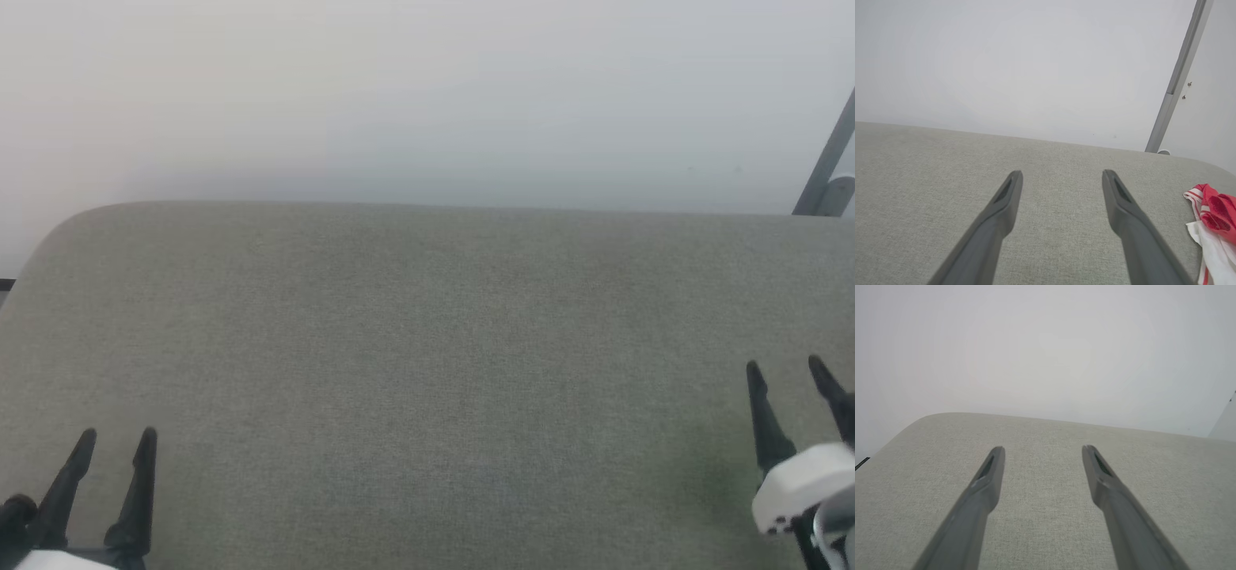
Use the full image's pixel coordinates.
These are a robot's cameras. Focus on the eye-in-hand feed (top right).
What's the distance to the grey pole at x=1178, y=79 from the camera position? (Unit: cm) Approximately 52.4 centimetres.
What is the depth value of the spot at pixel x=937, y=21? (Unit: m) It's roughly 0.486 metres from the lens.
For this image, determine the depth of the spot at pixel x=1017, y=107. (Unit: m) 0.582 metres or so.
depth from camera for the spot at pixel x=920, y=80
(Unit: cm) Roughly 57.1 centimetres from the viewpoint.
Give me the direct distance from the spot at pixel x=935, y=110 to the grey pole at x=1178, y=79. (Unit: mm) They're about 721 millimetres apart.
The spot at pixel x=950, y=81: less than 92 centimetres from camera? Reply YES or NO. YES
